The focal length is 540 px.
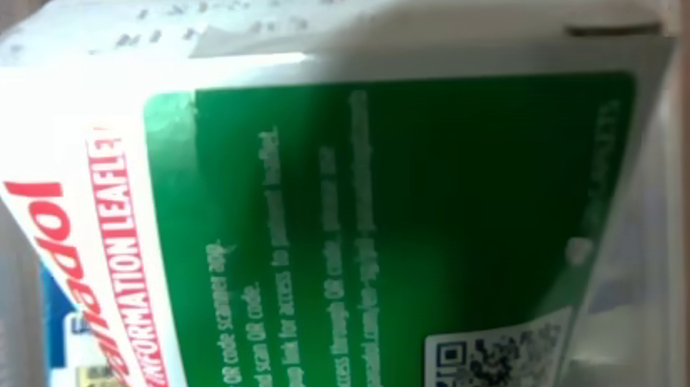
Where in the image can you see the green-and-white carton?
(375, 231)

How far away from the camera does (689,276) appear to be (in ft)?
0.696

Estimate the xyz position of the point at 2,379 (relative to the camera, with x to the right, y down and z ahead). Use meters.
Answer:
(-0.097, 0.053, 0.154)

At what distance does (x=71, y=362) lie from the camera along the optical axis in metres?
0.141

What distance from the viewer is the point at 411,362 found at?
5.2cm

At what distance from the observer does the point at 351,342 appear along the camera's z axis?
51 millimetres

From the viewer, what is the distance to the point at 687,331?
21.1 centimetres

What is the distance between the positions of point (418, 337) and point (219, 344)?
19 mm

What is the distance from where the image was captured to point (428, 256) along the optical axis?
0.048 metres

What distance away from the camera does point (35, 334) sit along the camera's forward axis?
0.513ft

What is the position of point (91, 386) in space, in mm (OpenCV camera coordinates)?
(-66, 50, 141)

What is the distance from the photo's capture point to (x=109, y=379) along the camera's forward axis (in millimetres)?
141

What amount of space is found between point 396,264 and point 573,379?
183 millimetres

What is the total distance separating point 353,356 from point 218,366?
1.3 centimetres
